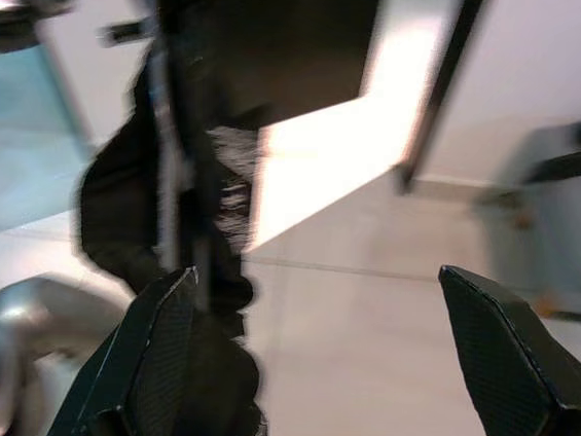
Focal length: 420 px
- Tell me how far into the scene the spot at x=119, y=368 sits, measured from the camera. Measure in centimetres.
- I'd estimate 7.3 centimetres.
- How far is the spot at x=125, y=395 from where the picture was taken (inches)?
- 2.7 inches, roughly.
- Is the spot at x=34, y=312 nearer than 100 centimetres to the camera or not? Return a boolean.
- True
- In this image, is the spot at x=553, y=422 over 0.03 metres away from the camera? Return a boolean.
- True
